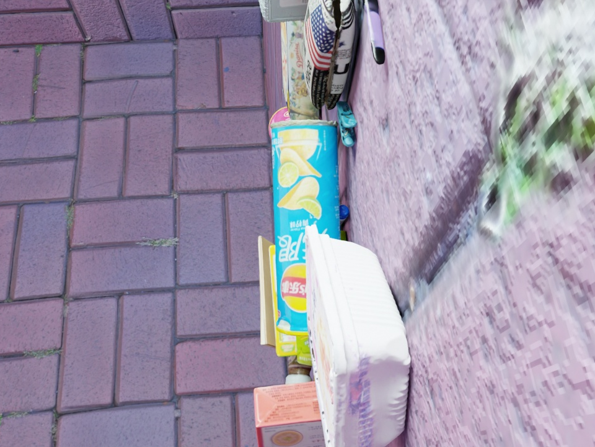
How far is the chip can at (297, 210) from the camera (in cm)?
58.1
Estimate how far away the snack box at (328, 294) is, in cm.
66.6
